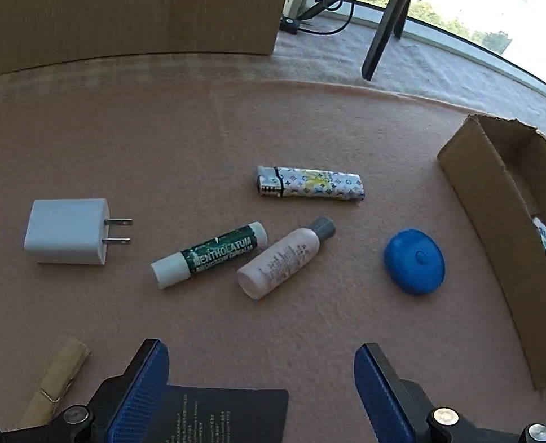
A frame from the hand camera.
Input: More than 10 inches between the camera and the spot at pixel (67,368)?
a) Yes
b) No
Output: b
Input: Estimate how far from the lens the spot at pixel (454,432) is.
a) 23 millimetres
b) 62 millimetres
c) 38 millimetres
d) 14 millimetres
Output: b
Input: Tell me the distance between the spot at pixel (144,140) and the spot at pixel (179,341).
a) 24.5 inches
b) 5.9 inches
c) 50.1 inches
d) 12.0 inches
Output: b
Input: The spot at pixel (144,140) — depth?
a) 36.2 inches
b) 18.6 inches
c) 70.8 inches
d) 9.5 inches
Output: d
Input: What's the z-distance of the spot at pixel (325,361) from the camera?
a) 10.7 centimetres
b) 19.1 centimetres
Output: b
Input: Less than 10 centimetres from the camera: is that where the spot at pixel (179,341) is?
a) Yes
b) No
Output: b
